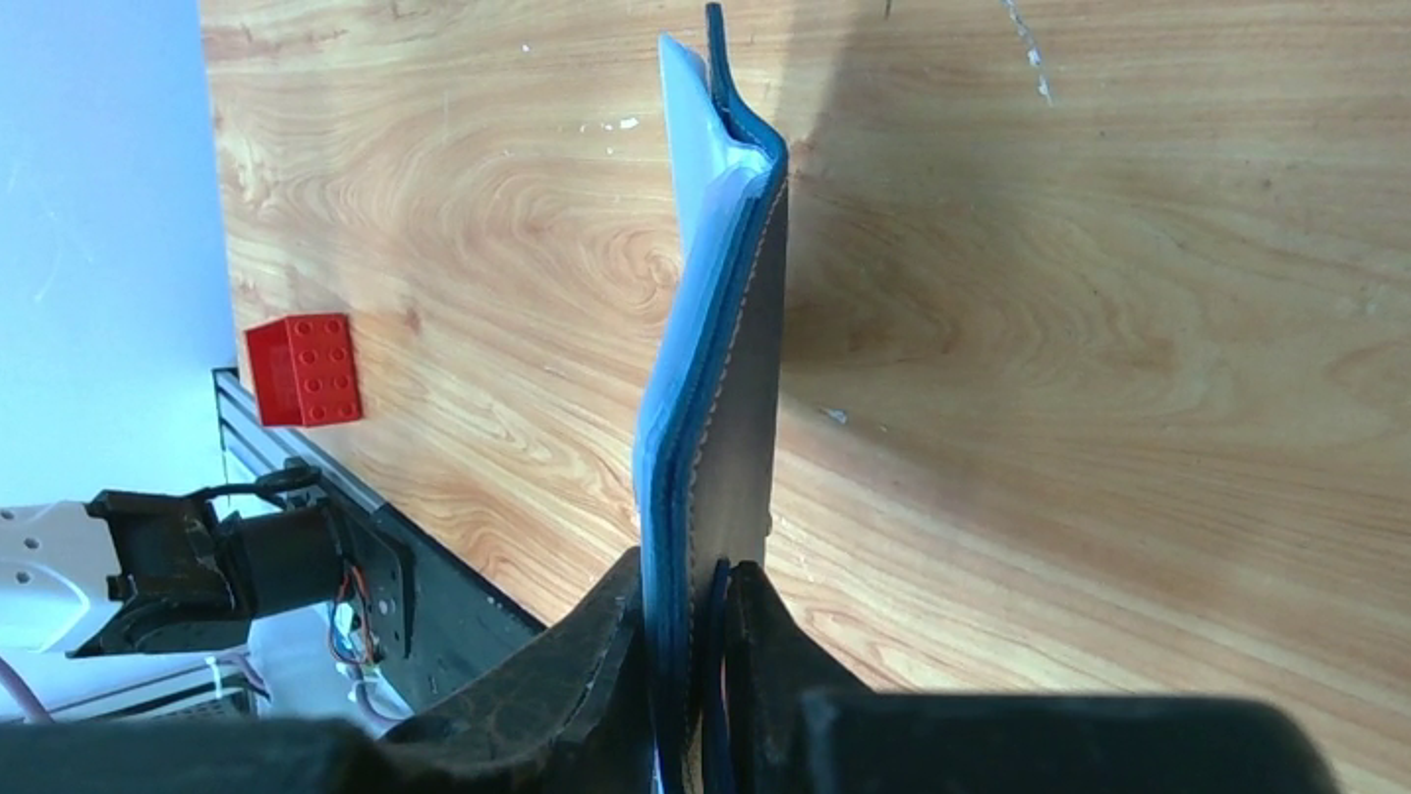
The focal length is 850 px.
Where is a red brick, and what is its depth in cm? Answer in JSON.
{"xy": [307, 370], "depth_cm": 47.9}
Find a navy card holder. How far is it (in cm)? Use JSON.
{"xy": [718, 372], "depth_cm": 10.1}
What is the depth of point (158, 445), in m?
0.724
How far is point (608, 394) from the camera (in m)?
0.313
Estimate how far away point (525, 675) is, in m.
0.090
